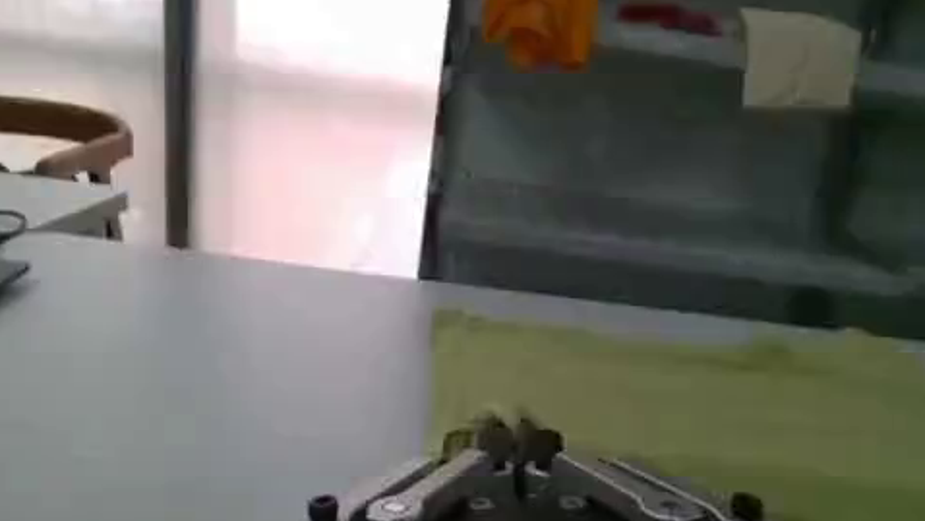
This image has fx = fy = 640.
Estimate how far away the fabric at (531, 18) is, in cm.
103.6
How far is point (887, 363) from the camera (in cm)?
56.1
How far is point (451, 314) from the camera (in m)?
0.518
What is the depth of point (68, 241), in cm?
56.3
